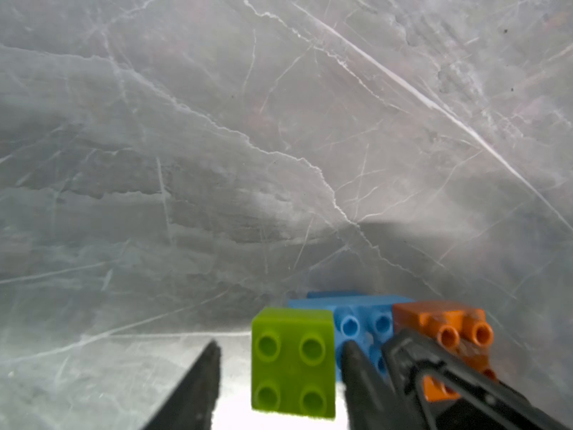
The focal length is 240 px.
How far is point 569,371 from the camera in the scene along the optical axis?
170 millimetres

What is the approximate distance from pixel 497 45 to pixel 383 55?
0.103 meters

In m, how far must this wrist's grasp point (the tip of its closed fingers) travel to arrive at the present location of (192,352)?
0.069

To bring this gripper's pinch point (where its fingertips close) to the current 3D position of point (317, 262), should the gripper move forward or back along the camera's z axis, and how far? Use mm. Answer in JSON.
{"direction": "forward", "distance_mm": 57}

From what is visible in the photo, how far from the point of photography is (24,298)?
12.5 cm

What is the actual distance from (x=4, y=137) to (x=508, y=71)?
34.9 cm

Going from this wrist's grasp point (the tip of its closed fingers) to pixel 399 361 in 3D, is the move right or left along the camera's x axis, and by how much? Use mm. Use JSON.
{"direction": "right", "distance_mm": 40}

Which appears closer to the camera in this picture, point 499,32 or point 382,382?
point 382,382

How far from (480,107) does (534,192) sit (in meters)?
0.074

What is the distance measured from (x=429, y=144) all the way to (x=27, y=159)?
0.832 feet

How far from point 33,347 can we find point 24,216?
0.213ft

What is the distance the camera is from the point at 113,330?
0.426 ft

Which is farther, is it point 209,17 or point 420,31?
point 420,31

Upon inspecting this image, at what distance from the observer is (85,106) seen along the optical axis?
14.2 centimetres

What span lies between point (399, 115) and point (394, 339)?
0.146 metres

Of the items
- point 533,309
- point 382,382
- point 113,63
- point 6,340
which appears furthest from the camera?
point 533,309

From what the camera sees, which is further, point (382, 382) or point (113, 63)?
point (113, 63)

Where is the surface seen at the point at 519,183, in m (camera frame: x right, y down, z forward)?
(0.178, -0.022, 0.184)

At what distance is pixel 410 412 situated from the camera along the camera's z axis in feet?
0.204

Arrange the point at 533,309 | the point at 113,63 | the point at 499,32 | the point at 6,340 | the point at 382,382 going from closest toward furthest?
1. the point at 382,382
2. the point at 6,340
3. the point at 113,63
4. the point at 533,309
5. the point at 499,32

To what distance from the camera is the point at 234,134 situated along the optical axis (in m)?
0.154

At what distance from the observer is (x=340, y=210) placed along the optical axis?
0.520ft

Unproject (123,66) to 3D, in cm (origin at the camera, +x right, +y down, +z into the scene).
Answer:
(-10.0, -8.6, 14.8)

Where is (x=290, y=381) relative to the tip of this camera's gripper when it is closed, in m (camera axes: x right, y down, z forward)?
(0.001, 0.000, -0.016)

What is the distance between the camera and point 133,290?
13.4cm

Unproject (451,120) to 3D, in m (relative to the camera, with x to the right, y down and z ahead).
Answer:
(0.124, -0.067, 0.181)

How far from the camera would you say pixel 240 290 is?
142 mm
